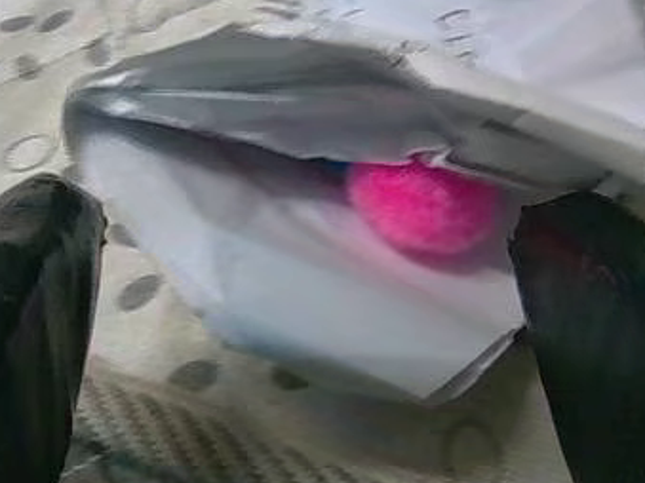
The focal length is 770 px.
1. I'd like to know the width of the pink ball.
1.2 cm wide.
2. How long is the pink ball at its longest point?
I'd put the pink ball at 2.0 cm.
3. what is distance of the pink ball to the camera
Its depth is about 10.4 cm.
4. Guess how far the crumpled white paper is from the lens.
About 10.3 cm.
